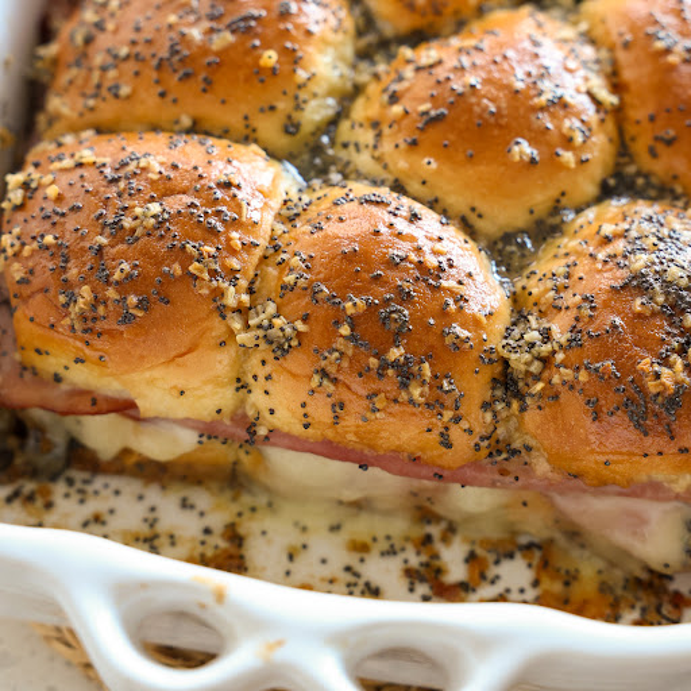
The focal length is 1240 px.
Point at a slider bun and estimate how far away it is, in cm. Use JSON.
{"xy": [377, 329], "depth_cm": 25.2}
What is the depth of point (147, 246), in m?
0.257
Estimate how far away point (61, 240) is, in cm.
26.3
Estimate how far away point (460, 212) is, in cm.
27.5
